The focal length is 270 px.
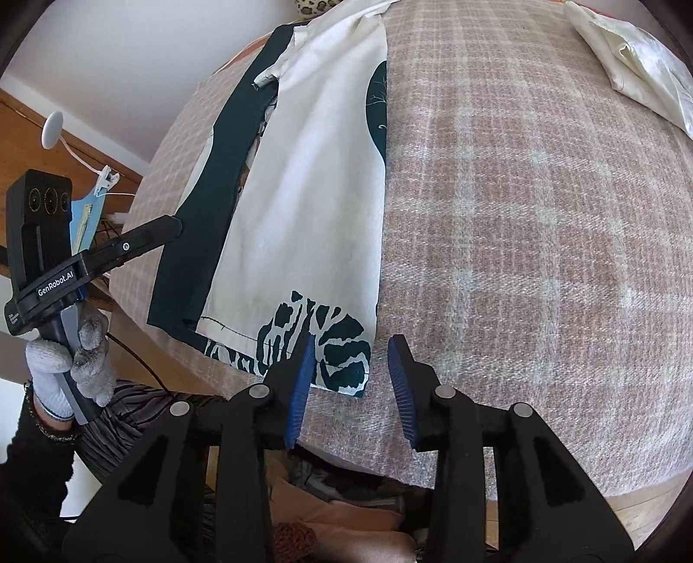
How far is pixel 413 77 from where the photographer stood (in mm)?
177

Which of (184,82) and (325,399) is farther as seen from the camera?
(184,82)

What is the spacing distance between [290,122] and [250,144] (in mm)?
55

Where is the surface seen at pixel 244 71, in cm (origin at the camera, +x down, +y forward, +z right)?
(-38.5, 36.8, -19.7)

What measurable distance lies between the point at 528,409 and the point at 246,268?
18.0cm

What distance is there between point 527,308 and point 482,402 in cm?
5.0

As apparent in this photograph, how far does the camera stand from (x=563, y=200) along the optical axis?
0.11m

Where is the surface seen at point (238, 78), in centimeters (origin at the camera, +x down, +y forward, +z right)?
(-36.7, 36.7, -20.6)

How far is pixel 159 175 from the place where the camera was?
15.06 inches

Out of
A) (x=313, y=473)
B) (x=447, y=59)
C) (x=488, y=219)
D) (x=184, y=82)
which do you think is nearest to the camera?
(x=488, y=219)

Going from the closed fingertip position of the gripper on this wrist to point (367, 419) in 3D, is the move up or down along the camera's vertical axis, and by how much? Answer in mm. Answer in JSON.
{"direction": "down", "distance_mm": 40}

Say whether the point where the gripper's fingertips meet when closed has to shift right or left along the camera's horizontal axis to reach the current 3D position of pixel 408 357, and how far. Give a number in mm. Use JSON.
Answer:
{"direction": "right", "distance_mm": 22}

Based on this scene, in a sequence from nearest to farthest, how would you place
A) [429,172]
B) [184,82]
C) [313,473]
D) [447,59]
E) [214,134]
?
1. [429,172]
2. [447,59]
3. [214,134]
4. [313,473]
5. [184,82]

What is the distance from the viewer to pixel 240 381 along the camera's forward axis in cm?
16.7

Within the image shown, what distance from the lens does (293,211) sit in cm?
17.3

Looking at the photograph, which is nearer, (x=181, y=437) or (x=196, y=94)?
(x=181, y=437)

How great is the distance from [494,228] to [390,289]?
0.07 metres

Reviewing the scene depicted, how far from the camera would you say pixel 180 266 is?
0.22 metres

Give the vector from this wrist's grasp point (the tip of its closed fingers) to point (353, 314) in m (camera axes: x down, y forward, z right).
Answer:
(-0.015, 0.009, 0.002)

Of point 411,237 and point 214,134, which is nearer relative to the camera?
point 411,237

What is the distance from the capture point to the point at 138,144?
107.7 cm

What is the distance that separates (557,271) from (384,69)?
0.21m

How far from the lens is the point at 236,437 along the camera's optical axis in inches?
2.21

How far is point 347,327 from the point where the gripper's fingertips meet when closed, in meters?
0.01

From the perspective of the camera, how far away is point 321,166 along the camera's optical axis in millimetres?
176

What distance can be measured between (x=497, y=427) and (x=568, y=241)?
10.5cm

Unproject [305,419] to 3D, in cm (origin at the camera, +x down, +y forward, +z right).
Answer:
(8.6, 13.9, -2.5)
